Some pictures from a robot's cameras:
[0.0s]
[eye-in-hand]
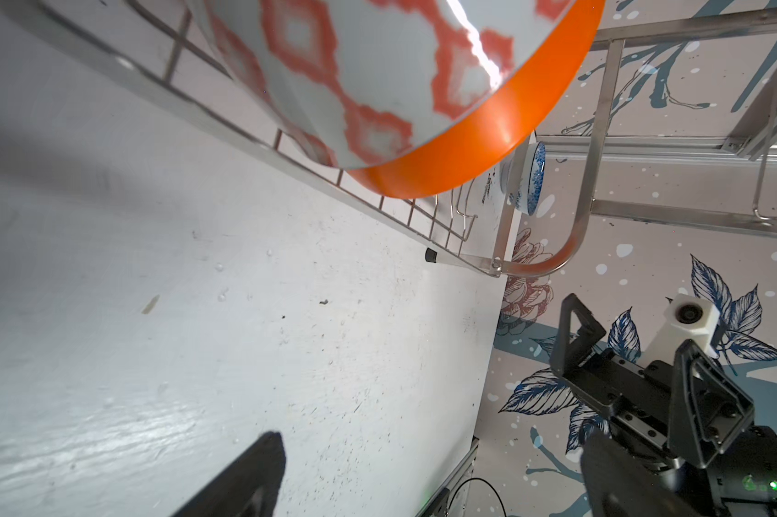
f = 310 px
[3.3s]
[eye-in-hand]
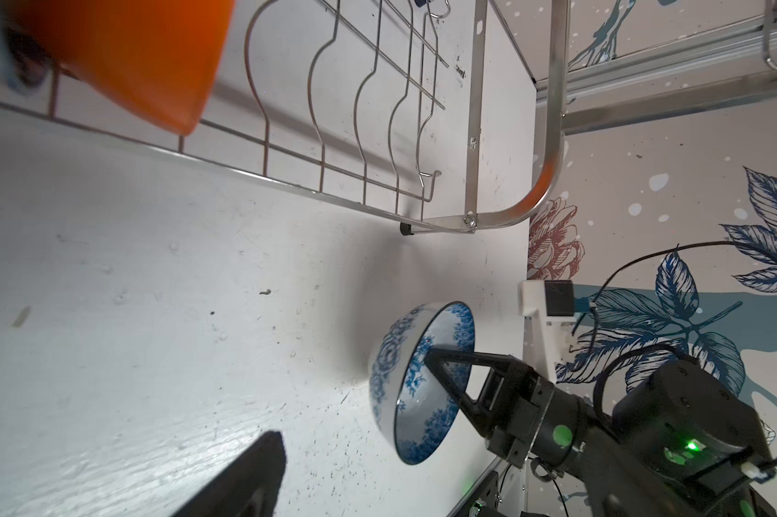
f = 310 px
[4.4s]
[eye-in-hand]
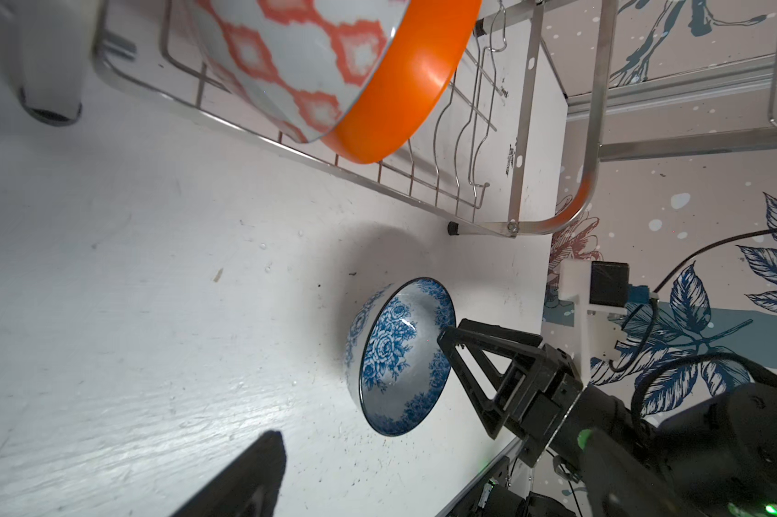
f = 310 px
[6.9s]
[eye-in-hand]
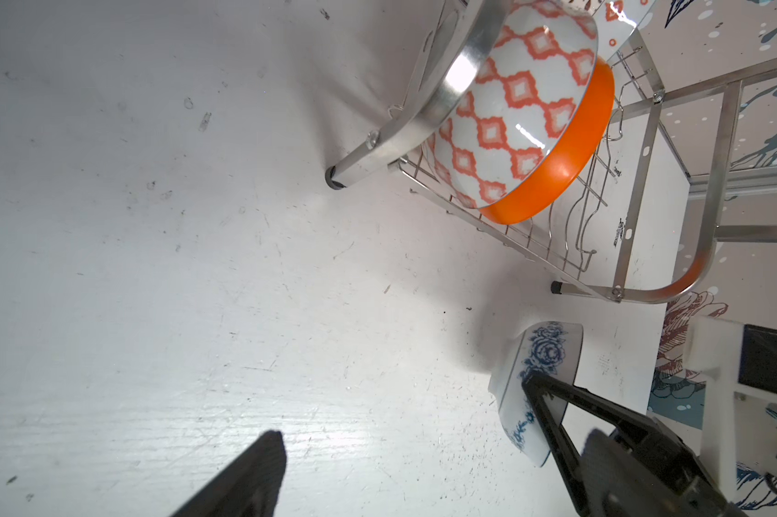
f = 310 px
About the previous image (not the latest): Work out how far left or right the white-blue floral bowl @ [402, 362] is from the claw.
left 2.5 cm
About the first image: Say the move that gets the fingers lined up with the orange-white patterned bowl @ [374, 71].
left 1.0 cm, then up 9.2 cm
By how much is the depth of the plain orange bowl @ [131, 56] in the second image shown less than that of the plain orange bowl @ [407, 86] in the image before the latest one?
3.9 cm
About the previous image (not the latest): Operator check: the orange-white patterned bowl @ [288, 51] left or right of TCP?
left
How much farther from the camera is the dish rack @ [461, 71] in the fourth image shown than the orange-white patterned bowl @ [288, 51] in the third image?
3.0 cm
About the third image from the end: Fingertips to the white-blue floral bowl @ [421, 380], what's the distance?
20.0 cm
